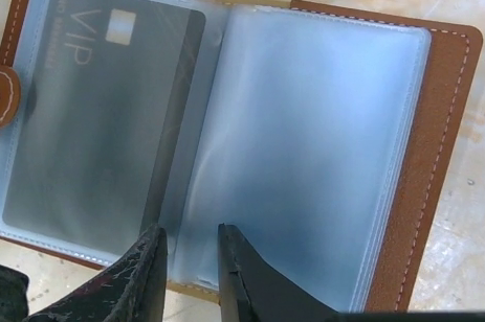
Does the right half of the photo contain more or less of the card holder near column 348, row 246 than the left half?
[A] more
[B] less
A
A vertical line starts at the photo's centre and slides sideways. To reach a side edge without ever crossing the dark grey VIP card near column 120, row 41, which way should it slide, left or right?
[A] left
[B] right
B
Suppose a robot must pull the card holder near column 348, row 246, not push it, so it lines up with the image centre. Which side of the card holder near column 348, row 246 should the gripper hold, right or left?
[A] right
[B] left
B
Is a rightward sweep from the image centre the one that risks meeting the dark grey VIP card near column 120, row 41?
[A] yes
[B] no
B
